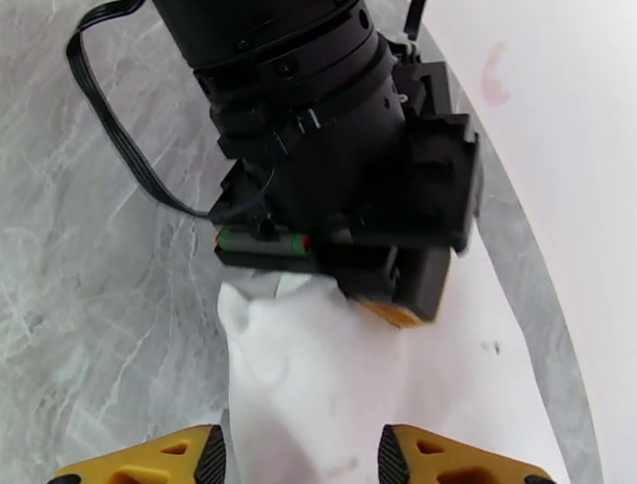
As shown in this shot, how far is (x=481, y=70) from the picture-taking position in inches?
15.69

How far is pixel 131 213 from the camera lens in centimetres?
20.4

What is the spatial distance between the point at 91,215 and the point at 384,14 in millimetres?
340

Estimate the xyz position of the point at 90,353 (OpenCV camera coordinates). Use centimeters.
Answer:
(-10.1, 5.1, 17.1)

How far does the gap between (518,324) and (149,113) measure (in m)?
0.306

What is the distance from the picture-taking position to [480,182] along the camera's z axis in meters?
0.141

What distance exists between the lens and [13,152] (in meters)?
0.180

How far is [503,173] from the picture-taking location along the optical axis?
1.267ft

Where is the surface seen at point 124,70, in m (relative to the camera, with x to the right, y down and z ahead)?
(-0.115, -0.102, 0.228)

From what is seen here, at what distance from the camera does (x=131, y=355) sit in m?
0.181

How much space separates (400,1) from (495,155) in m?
0.197

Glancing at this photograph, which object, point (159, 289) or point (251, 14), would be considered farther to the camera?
point (159, 289)

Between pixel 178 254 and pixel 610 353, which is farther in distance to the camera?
pixel 610 353

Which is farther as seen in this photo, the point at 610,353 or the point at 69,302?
the point at 610,353

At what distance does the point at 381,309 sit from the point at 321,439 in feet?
0.195

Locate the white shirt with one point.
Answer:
(309,398)

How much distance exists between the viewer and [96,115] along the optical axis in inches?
8.27

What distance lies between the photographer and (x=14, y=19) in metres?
0.198
